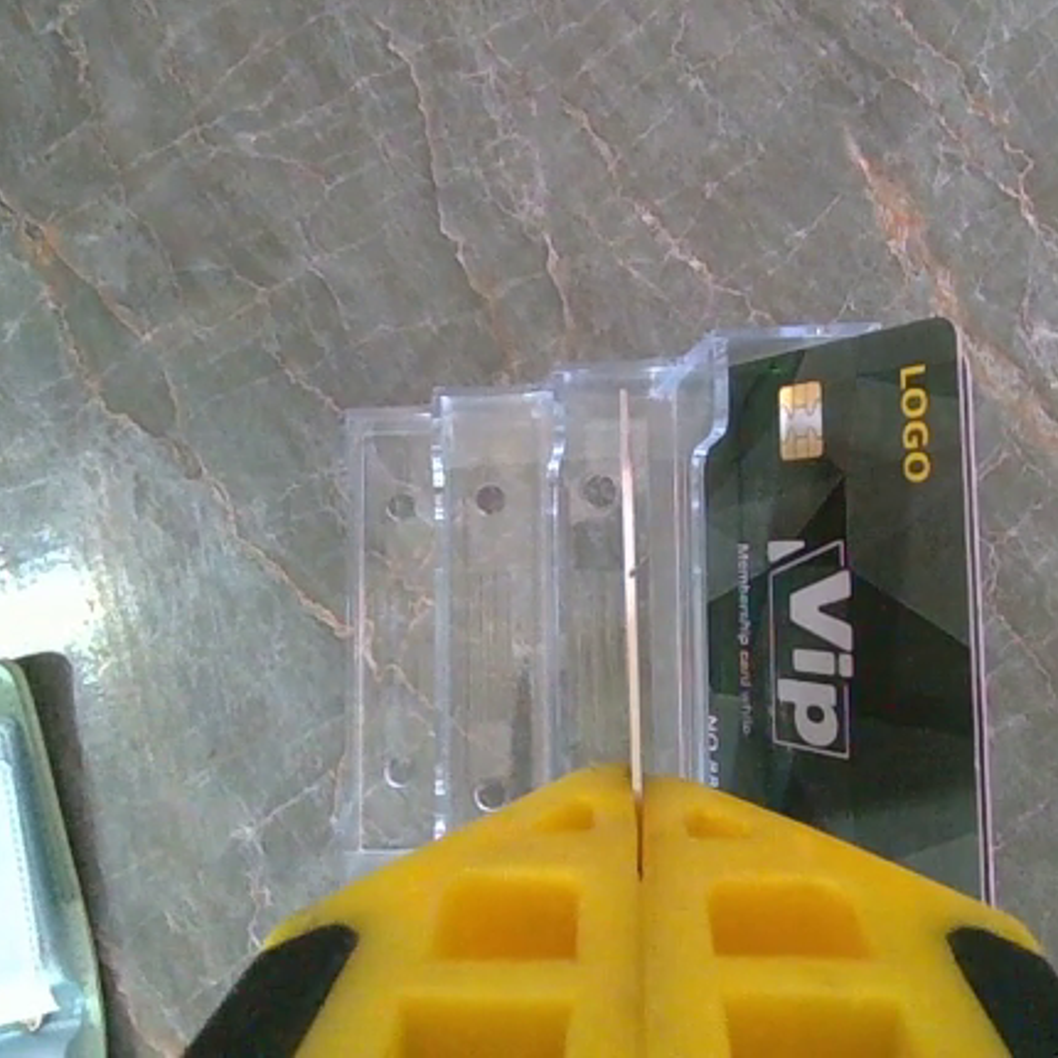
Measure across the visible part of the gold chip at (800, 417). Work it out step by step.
Physical size ≈ 1.0 cm
Edge pixels: (799, 385), (802, 458)
Size in the image = √((802 − 799)² + (458 − 385)²) = 73 px
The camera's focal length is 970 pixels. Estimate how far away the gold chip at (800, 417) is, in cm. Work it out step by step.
Depth = focal length × physical size ÷ size in the image = 970 × 1.0 ÷ 73 = 13.3 cm
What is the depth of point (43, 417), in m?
0.23
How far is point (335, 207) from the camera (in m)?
0.24
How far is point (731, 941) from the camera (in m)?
0.07
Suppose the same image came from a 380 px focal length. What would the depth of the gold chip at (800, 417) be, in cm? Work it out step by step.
Depth = focal length × physical size ÷ size in the image = 380 × 1.0 ÷ 73 = 5.2 cm
